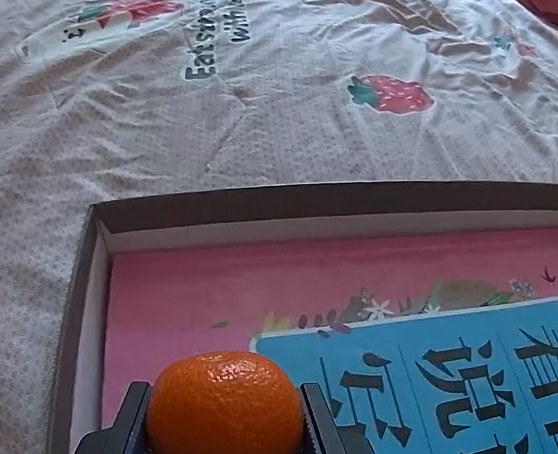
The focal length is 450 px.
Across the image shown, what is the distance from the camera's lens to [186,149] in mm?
258

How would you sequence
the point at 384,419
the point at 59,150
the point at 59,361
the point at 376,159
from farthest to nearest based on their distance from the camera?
the point at 376,159, the point at 59,150, the point at 384,419, the point at 59,361

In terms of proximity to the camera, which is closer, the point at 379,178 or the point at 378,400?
the point at 378,400

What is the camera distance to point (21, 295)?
17.1 cm

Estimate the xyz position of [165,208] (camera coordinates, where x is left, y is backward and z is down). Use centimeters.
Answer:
(4.8, -18.6, -0.8)

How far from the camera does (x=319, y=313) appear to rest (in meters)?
0.180

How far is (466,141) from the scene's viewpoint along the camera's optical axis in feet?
0.983

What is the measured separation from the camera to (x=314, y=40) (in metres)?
0.378

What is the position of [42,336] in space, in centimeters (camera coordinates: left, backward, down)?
(9.6, -15.9, 4.3)

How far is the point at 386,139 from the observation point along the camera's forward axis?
284 millimetres

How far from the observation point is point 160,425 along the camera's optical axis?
90mm

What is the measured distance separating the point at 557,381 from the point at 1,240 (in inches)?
10.50

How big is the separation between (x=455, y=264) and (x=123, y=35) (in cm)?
32.3

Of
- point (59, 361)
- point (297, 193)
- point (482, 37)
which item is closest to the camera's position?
point (59, 361)

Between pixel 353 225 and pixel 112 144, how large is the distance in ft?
0.491

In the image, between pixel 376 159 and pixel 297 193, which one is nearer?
pixel 297 193

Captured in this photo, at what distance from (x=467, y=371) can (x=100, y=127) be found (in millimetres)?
245

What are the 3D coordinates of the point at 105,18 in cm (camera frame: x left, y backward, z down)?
(16.3, -38.1, -21.0)

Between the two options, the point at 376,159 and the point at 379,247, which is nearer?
the point at 379,247

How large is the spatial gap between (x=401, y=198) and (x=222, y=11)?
0.996ft

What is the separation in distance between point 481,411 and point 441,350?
0.031 metres

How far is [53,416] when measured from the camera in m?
0.110

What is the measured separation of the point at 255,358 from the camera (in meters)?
0.106
